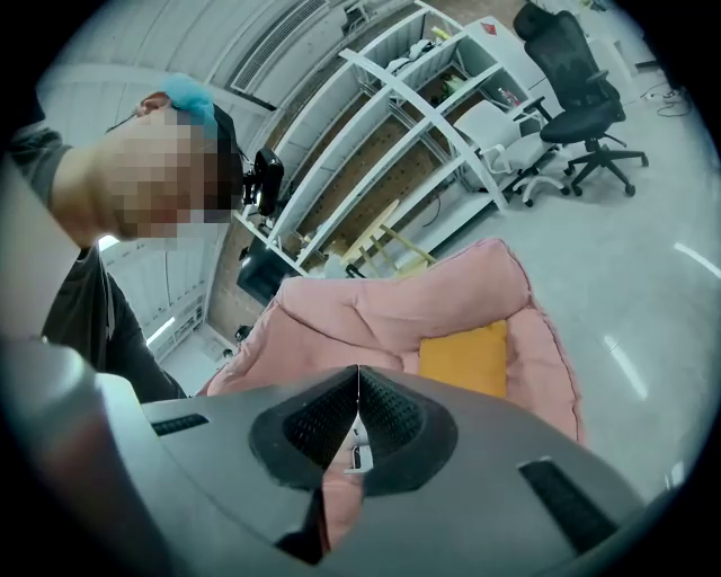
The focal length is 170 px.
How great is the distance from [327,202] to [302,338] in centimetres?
193.1

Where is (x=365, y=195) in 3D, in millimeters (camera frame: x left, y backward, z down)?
(-46, -1901, -1071)

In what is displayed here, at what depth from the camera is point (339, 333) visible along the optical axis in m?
0.507

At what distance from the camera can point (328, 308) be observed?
1.694 feet

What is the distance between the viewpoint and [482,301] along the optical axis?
28.5cm

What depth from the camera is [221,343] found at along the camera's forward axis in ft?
13.315

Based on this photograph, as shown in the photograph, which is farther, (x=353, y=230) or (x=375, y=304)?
(x=353, y=230)

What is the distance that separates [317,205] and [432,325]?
2139 millimetres

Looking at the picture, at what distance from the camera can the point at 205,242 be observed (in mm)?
2498

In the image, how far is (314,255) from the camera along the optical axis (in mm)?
2259

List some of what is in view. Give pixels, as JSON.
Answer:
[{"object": "office chair", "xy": [573, 100]}]

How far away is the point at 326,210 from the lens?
2050 mm

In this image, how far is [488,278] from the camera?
0.900 ft

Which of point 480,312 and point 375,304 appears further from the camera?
point 375,304

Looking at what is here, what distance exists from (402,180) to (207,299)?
4685 mm

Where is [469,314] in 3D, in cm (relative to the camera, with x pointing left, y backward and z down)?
(-21.4, -30.4, 6.0)

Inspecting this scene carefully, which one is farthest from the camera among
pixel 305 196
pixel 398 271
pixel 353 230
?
pixel 353 230

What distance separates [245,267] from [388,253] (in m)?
2.047
